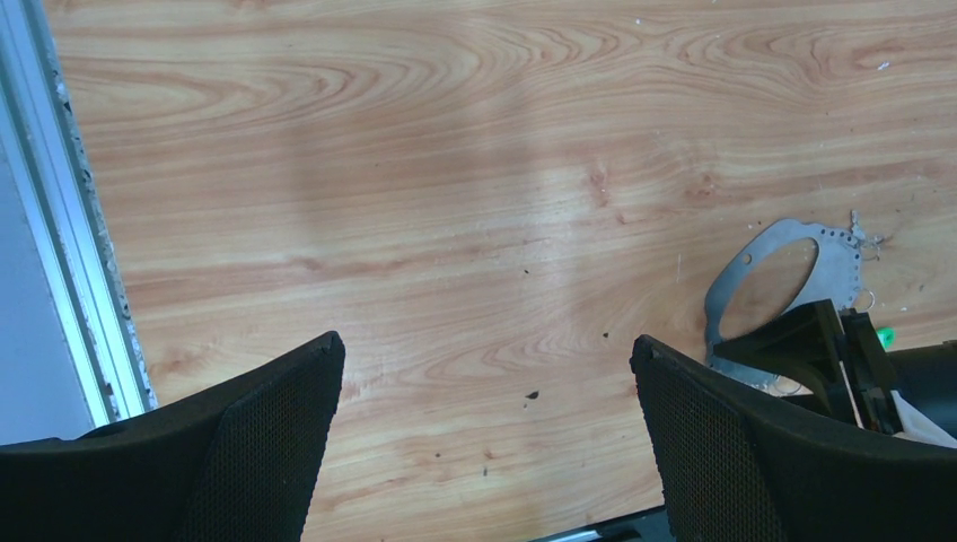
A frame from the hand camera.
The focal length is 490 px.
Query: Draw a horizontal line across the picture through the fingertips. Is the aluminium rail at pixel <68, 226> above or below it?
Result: In the picture, the aluminium rail at pixel <68, 226> is above the fingertips.
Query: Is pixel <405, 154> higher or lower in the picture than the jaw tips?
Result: In the picture, pixel <405, 154> appears higher than the jaw tips.
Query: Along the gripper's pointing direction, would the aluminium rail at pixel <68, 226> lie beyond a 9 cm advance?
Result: yes
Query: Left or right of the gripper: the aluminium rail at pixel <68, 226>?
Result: Confirmed: left.
